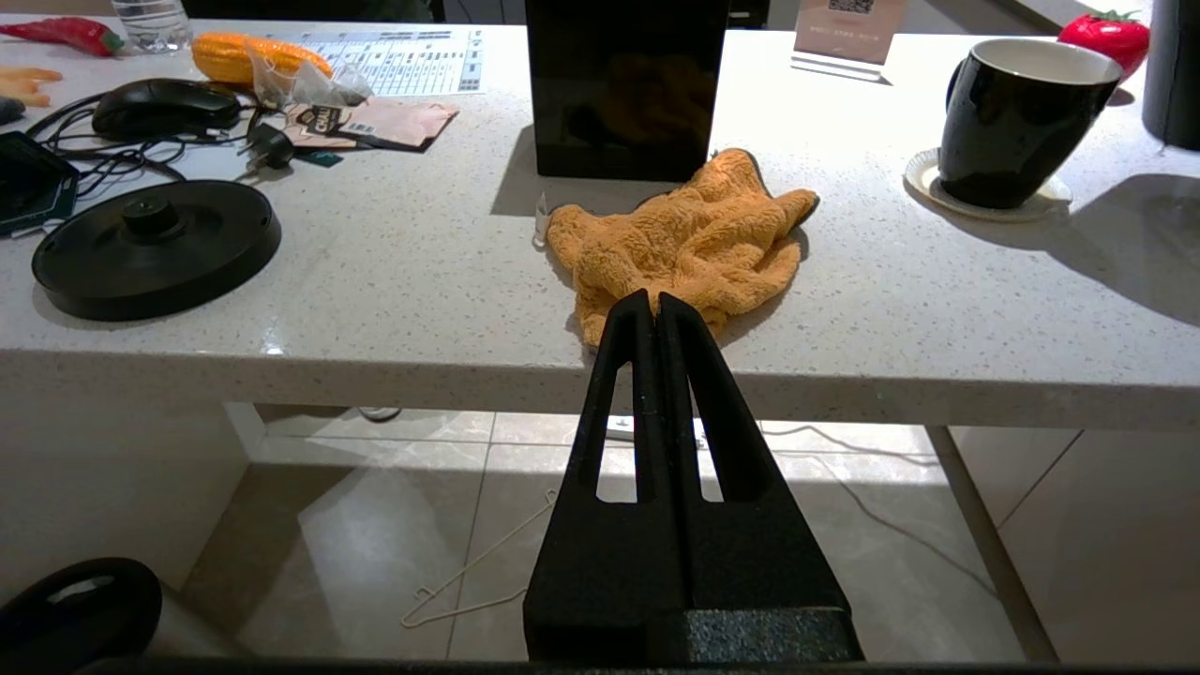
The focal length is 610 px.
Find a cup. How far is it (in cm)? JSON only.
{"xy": [1018, 121], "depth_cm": 41.1}
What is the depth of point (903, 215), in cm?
46.2
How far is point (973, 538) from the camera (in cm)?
123.0
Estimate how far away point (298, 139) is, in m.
0.522
